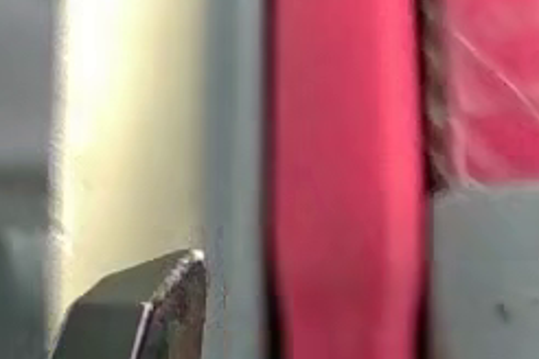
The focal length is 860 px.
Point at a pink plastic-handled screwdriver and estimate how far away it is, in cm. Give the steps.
Pixel: (345, 71)
Edges: (277, 317), (418, 315)
Size in the image = √((418 − 277)² + (317 − 315)²) = 141 px
Actual size ≈ 1.9 cm
Depth = focal length × actual size ÷ size in the image = 860 × 1.9 ÷ 141 = 11.6 cm
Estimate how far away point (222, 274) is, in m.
0.123
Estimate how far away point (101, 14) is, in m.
0.156
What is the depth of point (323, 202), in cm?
12.2
